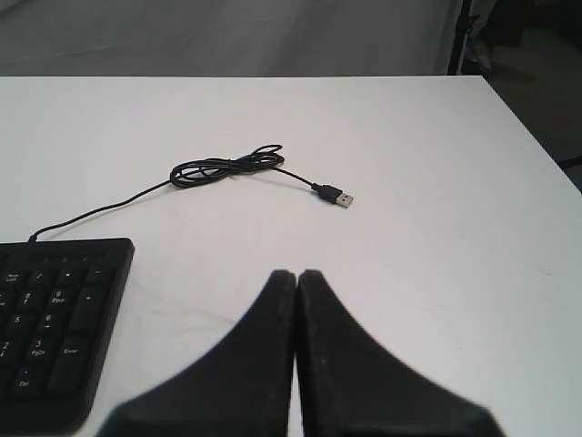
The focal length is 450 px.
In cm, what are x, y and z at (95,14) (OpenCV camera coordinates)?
(-42.5, -40.5, 98.6)

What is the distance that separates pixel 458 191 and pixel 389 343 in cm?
19.5

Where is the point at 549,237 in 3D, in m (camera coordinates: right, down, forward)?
(0.221, 0.032, 0.386)

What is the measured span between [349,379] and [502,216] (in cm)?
38.7

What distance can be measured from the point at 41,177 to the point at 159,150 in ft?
0.381

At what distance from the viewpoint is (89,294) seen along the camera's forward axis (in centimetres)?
30.3

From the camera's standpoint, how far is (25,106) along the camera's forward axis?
56.6 centimetres

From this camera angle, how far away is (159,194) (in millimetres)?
429

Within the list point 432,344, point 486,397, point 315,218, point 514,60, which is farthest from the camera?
point 514,60

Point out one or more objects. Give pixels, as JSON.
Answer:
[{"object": "cable coil", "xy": [228, 167]}]

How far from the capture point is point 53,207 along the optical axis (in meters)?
0.412

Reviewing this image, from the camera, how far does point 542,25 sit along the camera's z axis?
287.1 cm

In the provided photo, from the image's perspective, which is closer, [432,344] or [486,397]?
[486,397]

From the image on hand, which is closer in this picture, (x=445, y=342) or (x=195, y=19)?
(x=445, y=342)

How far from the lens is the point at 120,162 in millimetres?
471

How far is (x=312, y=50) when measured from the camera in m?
1.082

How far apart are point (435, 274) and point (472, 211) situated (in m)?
0.093

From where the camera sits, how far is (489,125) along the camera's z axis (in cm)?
54.0
